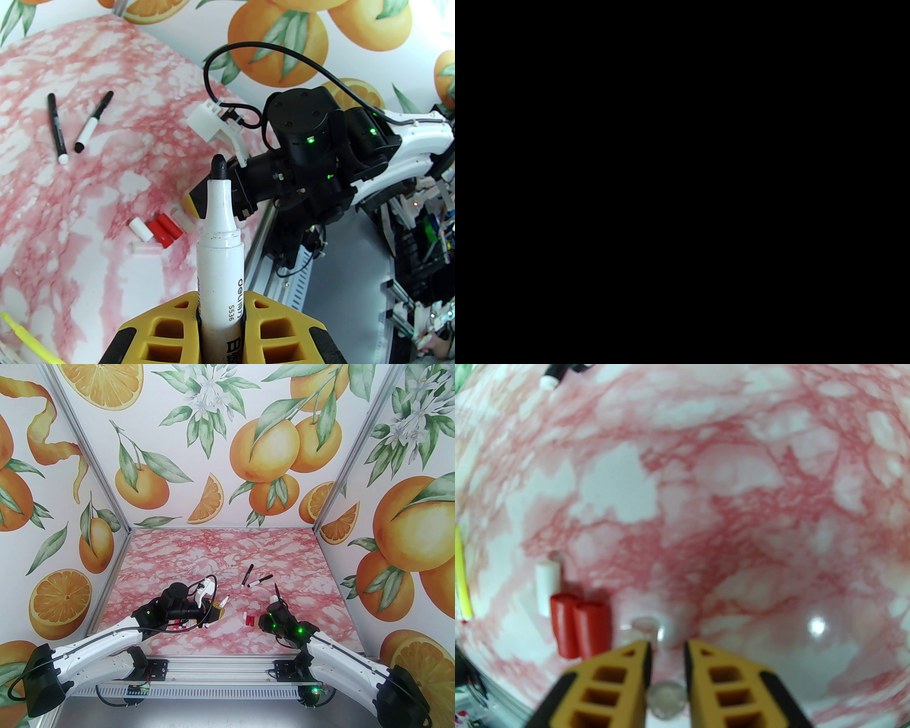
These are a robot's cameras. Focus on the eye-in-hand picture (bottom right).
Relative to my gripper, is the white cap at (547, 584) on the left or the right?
For the white cap at (547, 584), it's left.
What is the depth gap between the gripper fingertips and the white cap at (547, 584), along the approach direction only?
I'd say 3.5 centimetres.
